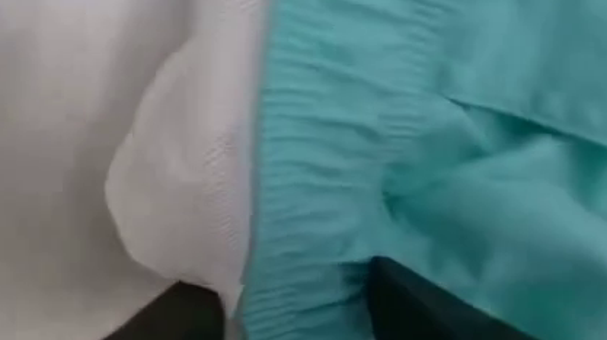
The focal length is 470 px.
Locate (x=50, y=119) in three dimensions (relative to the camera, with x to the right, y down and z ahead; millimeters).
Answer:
(-51, -10, 90)

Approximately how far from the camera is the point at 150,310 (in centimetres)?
7.3

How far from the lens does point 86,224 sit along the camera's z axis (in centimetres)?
9.6

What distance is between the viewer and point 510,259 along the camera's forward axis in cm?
12.7

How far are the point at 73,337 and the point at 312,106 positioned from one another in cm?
7.3

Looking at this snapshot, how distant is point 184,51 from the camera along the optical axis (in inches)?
3.76

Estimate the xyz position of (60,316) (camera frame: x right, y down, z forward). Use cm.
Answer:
(-5.3, 3.2, 9.6)

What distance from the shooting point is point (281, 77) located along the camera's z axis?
0.327 ft

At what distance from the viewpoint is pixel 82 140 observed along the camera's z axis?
0.09 m

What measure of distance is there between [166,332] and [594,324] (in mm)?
122

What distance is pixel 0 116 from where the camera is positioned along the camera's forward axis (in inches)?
3.39

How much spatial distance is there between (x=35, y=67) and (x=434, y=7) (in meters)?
0.09

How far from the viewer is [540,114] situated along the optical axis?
132 millimetres

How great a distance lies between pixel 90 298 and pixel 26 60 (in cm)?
5.2

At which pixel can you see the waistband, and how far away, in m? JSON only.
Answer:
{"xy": [302, 270], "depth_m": 0.099}
